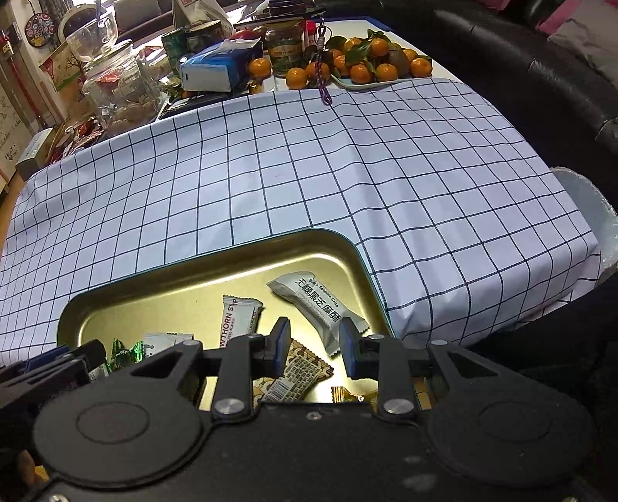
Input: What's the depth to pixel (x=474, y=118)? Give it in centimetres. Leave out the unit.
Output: 37.1
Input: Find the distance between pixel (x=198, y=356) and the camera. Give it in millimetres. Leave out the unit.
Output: 79
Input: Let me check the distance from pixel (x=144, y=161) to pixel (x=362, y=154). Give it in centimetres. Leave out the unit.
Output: 32.9
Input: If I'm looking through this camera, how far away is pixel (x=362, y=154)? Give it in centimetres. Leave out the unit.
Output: 33.3
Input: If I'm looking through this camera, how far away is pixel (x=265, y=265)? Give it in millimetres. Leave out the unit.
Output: 253
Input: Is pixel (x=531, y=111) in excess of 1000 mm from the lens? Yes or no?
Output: No.
